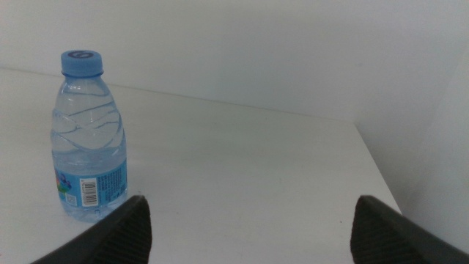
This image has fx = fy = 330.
the bottle from gripper fingertips: 22 centimetres
